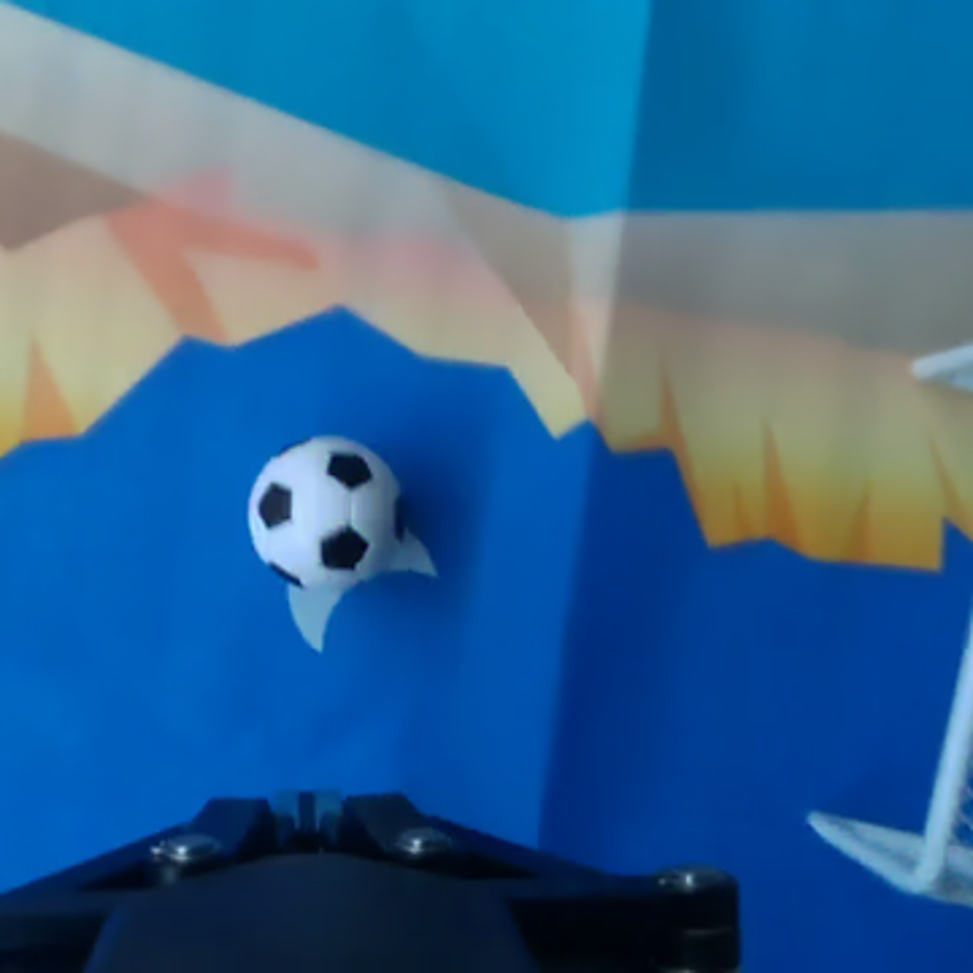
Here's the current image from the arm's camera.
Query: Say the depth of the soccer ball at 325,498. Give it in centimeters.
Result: 26.1 cm
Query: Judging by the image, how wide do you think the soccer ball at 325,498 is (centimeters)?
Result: 3.3 cm
